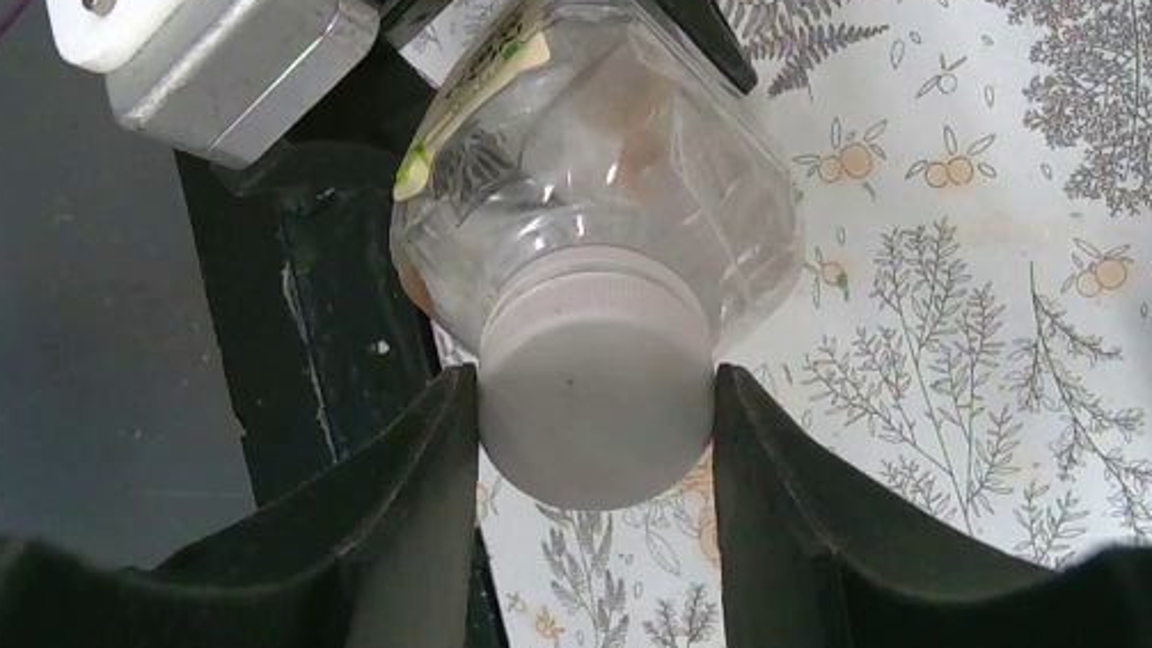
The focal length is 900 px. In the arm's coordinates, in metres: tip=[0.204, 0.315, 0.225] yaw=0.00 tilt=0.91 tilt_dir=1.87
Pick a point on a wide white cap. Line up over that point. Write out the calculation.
Wide white cap: at (589, 449)
Spot straight below the gripper: (601, 386)
Gap right in the image ≈ 0.001 m
Gap up in the image ≈ -0.009 m
Image right, in the arm's axes = (cos(yaw), sin(yaw)) = (cos(0.00), sin(0.00)) = (1.000, 0.000)
Image up, in the arm's axes = (-sin(yaw), cos(yaw)) = (0.000, 1.000)
Move = gap right × image right + gap up × image up = 0.001 × (1.000, 0.000) + (-0.009) × (0.000, 1.000) = (0.001, -0.009) m
Target = tip + move = (0.204, 0.315) + (0.001, -0.009) = (0.205, 0.306) m
Length of the move = √(0.001² + (-0.009)²) = 0.009 m
Lined up before the move (within 0.02 m)? 0.009 < 0.02, so yes
